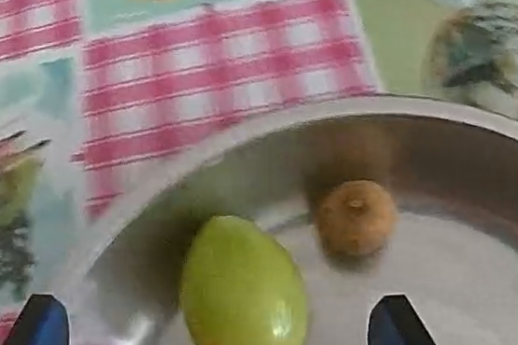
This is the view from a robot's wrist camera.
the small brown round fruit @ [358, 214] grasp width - 0.027 meters
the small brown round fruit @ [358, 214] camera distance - 0.183 meters
